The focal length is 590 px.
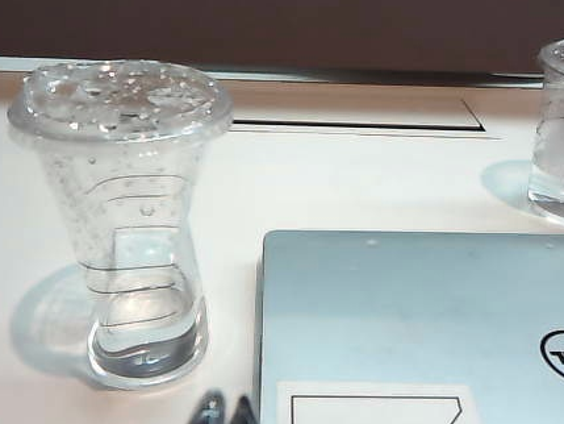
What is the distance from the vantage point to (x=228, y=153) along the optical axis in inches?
21.70

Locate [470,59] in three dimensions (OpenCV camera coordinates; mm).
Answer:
(226, -182, 706)

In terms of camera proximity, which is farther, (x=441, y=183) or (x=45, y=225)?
(x=441, y=183)

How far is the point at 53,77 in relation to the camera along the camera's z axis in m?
0.258

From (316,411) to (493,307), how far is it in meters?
0.129

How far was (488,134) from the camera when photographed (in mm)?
608

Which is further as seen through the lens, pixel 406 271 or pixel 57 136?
pixel 406 271

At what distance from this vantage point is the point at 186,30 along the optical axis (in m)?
0.689

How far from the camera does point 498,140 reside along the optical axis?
23.44 inches

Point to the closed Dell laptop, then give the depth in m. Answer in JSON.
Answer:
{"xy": [487, 320], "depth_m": 0.334}

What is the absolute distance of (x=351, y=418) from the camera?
27.6 cm

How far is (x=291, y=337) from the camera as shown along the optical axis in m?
0.318

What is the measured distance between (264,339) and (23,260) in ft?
0.613

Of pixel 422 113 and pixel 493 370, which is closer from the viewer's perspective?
pixel 493 370

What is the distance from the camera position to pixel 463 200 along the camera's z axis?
489mm

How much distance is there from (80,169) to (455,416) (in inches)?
7.76

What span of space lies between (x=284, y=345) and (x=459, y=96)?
48.5cm

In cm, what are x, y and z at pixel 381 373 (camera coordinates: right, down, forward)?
(4.9, 7.9, 29.9)
